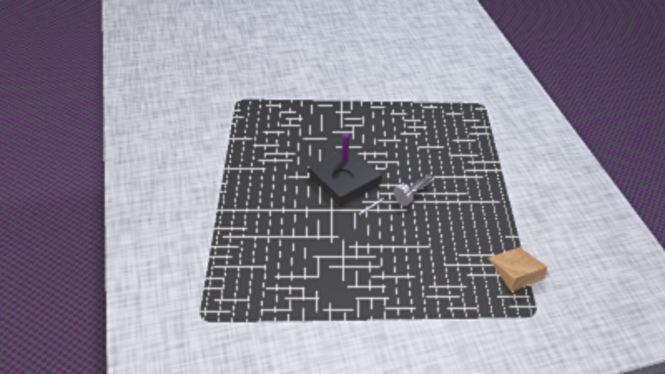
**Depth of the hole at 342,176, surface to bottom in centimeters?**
0.4 centimetres

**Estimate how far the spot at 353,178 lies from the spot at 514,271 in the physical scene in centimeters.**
25.1 centimetres

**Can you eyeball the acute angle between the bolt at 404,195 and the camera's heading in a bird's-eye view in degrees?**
49 degrees

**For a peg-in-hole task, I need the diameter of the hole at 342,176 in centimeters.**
2.9 centimetres

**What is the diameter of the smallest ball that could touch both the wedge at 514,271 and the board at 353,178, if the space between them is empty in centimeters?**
18.4 centimetres

